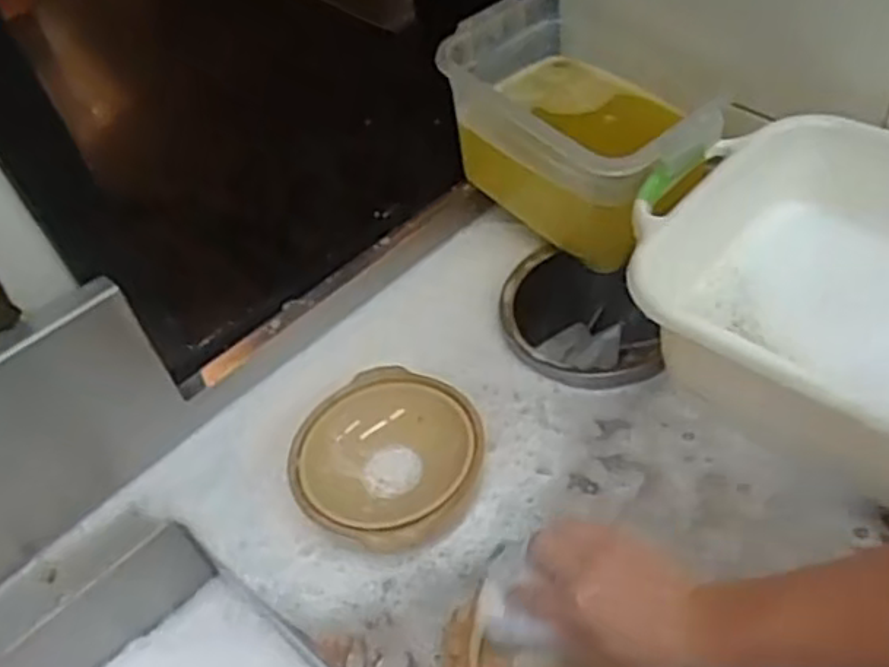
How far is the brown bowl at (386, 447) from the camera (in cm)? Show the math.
Edges: (287, 459), (484, 458)
True span ≈ 17.4 cm
Span in pixels = √((484 − 287)² + (459 − 458)²) = 197 px
Focal length ≈ 840 px
Depth = focal length × true span ÷ span in pixels = 840 × 17.4 ÷ 197 = 74.2 cm
